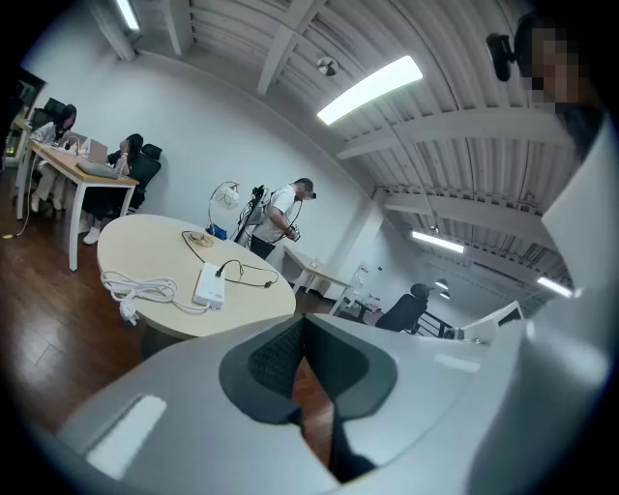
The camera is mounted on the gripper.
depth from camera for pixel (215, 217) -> 6 feet.
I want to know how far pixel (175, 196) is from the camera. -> 5 feet.
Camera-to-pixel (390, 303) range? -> 15 feet.
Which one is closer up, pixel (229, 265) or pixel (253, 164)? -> Pixel (229, 265).
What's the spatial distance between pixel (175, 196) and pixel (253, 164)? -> 4 feet.
